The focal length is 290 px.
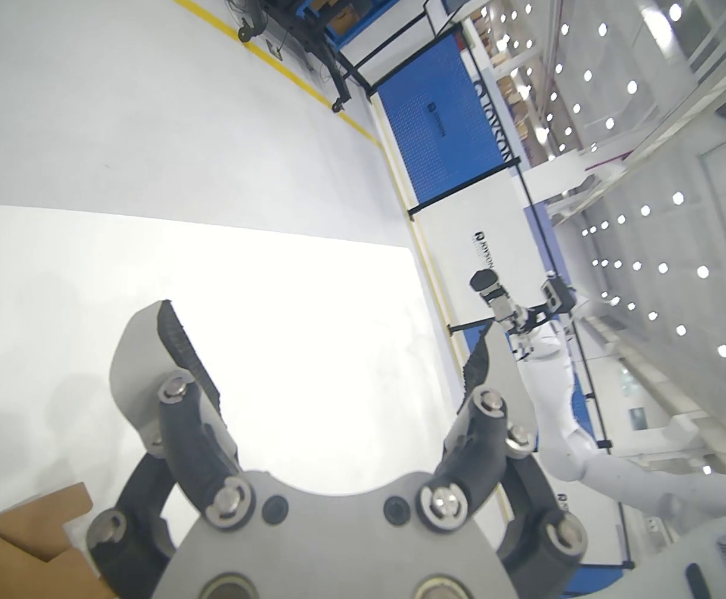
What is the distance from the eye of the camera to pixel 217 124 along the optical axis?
3.993 feet

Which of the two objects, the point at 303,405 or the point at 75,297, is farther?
the point at 303,405

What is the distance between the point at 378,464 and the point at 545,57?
625.2 centimetres

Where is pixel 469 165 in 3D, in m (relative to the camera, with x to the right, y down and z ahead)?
(1.085, -1.361, 2.988)

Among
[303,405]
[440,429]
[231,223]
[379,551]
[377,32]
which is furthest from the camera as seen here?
[377,32]

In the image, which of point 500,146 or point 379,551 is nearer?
point 379,551

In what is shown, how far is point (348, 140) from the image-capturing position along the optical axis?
8.175 ft

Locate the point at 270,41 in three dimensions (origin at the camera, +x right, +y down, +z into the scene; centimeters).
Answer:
(-61.6, -174.9, 184.7)

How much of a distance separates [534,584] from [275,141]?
73.13 inches

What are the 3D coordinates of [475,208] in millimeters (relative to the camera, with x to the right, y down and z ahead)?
(1156, -934, 3027)

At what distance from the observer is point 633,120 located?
13.147ft

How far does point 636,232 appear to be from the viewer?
5.065 meters

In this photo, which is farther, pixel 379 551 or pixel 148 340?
pixel 148 340

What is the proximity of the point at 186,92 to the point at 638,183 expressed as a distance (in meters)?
6.404

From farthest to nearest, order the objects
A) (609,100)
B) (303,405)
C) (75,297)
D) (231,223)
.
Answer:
(609,100) → (231,223) → (303,405) → (75,297)

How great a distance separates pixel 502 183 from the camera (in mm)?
2892

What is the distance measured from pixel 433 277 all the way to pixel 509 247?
814 mm

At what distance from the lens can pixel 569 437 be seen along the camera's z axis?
667 millimetres

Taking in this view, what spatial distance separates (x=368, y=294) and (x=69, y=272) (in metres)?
0.473

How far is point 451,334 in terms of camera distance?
10.871 ft

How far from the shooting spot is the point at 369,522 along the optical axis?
53 mm

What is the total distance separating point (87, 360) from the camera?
0.176 metres

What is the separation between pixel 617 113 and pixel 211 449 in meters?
6.280
